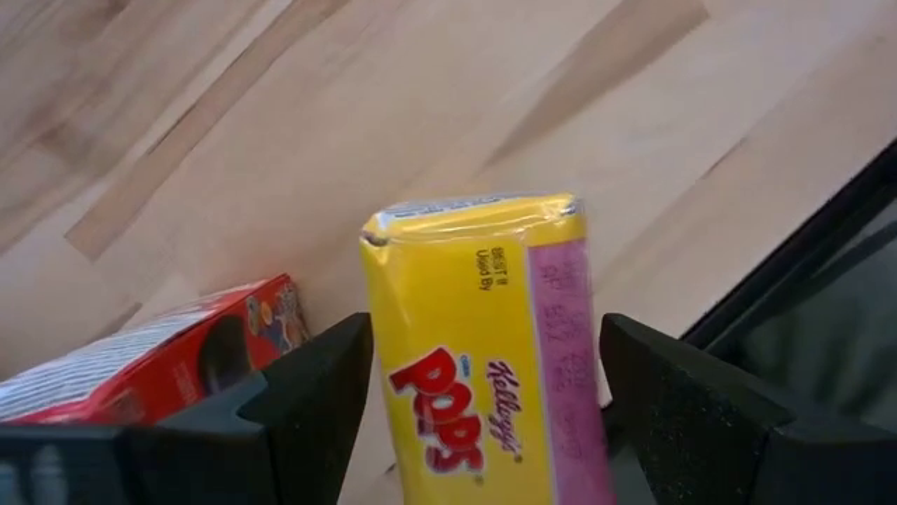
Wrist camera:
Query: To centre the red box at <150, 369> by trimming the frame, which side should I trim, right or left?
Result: right
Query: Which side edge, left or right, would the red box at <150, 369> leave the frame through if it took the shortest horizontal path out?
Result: left
